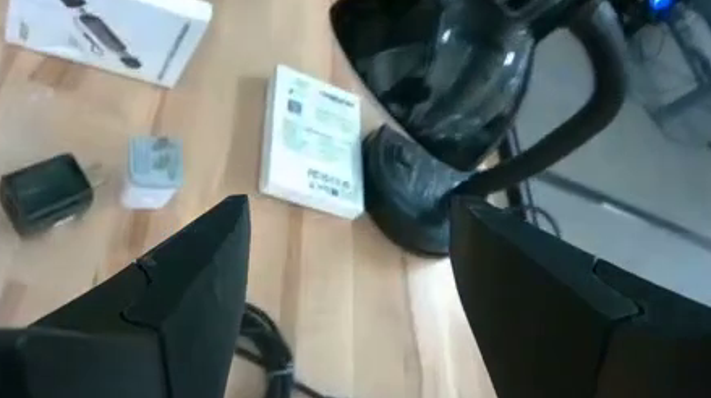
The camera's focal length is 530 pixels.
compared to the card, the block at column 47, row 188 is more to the left in this shot.
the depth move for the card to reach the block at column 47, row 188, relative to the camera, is closer
